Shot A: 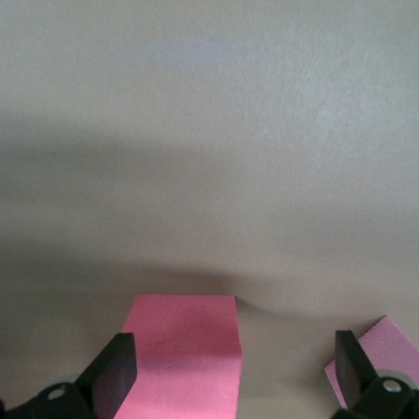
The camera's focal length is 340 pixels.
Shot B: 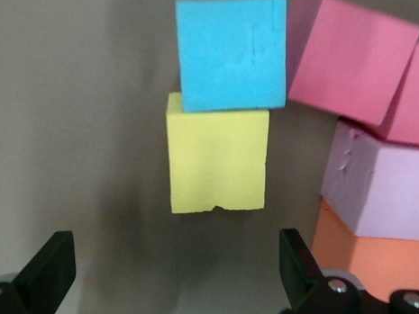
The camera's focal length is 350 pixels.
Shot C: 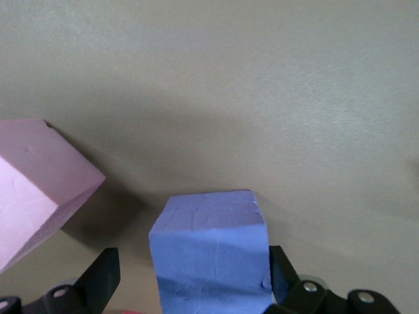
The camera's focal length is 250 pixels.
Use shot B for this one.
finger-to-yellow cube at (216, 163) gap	1.8 in
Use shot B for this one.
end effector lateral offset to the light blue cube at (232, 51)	1.0 in to the right
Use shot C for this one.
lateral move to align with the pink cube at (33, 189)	3.1 in to the left
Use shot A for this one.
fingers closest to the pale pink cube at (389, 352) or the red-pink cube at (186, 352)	the red-pink cube
